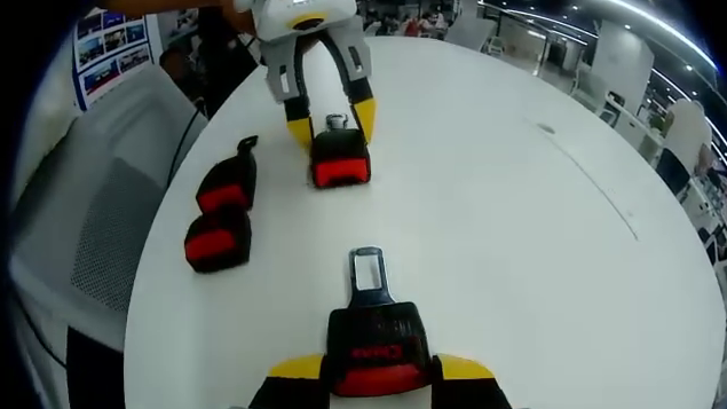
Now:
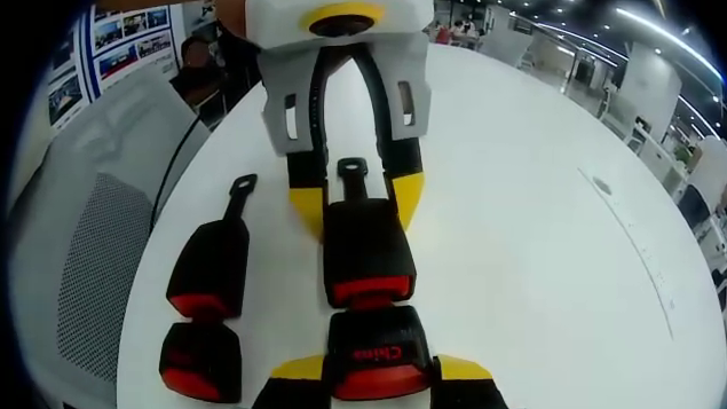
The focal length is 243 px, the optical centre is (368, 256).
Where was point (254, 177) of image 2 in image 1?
[256, 137]
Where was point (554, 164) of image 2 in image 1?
[495, 113]
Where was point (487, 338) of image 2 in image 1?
[435, 208]
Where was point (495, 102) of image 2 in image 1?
[446, 76]
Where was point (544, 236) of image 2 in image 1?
[481, 155]
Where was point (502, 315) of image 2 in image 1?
[446, 196]
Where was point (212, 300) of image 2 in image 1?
[235, 193]
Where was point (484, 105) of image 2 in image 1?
[436, 79]
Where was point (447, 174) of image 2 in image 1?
[399, 122]
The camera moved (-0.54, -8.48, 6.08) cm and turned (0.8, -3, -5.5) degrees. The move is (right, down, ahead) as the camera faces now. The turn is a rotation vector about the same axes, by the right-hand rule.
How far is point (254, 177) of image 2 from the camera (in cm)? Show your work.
In image 1: (256, 137)
Lens distortion: too large to triangulate
Estimated depth: about 21.3 cm
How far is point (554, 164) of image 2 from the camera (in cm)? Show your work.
In image 1: (495, 113)
Lens distortion: too large to triangulate
Estimated depth: about 24.0 cm
